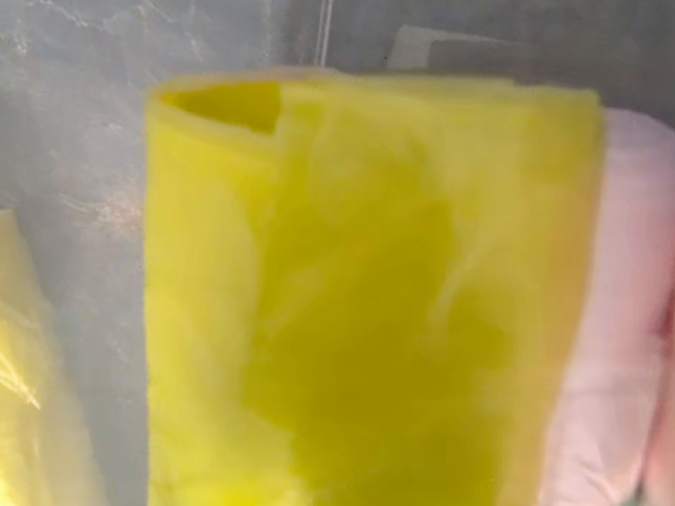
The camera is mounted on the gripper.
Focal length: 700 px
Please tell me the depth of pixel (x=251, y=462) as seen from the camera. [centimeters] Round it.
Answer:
Around 7 cm
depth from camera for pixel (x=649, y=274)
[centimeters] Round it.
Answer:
Around 10 cm
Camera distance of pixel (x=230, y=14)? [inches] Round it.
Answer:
Around 6 in
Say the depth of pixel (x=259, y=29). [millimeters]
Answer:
Around 158 mm
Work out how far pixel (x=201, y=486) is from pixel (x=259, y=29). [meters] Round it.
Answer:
Around 0.11 m
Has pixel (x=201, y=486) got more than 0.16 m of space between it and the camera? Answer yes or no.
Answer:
No
